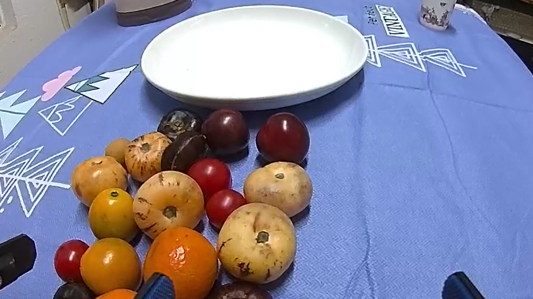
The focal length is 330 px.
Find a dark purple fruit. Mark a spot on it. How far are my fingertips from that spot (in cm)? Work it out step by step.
Where the fingertips would meet: at (309, 275), depth ≈ 12.9 cm
Dark purple fruit: at (225, 129), depth ≈ 23.9 cm
Ahead = object depth - fingertip depth = 23.9 - 12.9 = 11.0 cm
Right of the fingertips ≈ -6.3 cm
Down from the fingertips ≈ -7.9 cm
Straight-line distance = sqrt(ahead^2 + right^2 + down^2) = sqrt(11.0^2 + (-6.3)^2 + (-7.9)^2) = 14.9 cm
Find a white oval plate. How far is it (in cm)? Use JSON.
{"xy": [254, 56], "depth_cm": 37.6}
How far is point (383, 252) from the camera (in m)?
0.21
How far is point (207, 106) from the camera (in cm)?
27.5
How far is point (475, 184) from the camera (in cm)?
25.2
